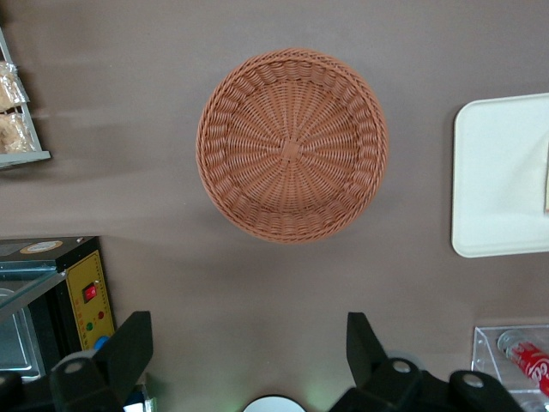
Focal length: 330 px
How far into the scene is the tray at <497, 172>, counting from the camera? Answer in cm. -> I'd say 55.4 centimetres.
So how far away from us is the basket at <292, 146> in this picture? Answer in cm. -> 54.8 centimetres, roughly.
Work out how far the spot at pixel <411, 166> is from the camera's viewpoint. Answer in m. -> The depth is 0.560 metres.
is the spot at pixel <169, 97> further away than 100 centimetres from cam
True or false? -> False
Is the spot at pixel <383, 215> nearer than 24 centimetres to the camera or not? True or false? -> False
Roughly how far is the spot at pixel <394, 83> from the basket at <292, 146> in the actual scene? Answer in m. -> Just about 0.190 metres.
